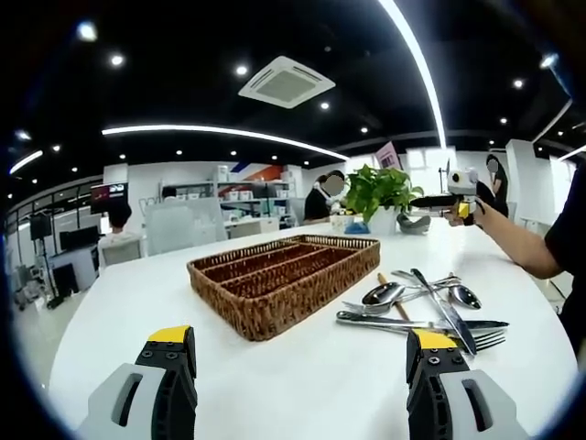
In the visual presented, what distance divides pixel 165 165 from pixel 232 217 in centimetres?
243.5

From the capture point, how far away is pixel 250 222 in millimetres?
2919

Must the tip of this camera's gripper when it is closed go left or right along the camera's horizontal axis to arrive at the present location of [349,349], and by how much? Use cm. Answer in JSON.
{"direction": "right", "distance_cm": 4.6}

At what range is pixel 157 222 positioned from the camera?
769 mm

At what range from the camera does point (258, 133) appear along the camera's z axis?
3.381 meters

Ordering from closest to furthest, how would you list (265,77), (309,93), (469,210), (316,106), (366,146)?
(469,210), (265,77), (309,93), (316,106), (366,146)

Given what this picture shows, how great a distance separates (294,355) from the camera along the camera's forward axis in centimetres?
16.2

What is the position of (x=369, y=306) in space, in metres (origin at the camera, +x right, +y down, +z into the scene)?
(0.085, 0.087, 0.231)

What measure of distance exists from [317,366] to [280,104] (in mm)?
2910

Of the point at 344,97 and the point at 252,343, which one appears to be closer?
the point at 252,343

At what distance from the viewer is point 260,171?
4.946 m

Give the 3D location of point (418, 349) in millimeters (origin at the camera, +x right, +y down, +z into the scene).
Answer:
(56, 54, 71)

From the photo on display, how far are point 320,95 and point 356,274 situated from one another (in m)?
3.063

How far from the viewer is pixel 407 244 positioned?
1.900ft

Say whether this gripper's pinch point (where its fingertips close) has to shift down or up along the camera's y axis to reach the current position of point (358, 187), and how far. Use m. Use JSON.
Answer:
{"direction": "up", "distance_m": 0.269}

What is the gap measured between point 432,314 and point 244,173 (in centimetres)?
510.1

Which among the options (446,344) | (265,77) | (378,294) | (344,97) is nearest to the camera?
(446,344)

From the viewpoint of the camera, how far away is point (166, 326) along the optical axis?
7.63 inches

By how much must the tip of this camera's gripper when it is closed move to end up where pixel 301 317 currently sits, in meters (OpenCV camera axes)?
(0.000, 0.045, 0.099)

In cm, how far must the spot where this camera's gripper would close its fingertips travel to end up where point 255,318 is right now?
7.8

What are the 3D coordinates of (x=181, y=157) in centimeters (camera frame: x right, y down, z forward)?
(-285.9, -192.1, 356.6)

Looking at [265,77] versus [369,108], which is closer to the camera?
[265,77]

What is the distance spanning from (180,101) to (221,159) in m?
2.464

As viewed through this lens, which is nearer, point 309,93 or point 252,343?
point 252,343

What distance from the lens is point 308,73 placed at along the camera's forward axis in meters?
1.573

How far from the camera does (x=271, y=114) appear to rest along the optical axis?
283.6 cm

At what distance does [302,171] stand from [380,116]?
10.203 feet
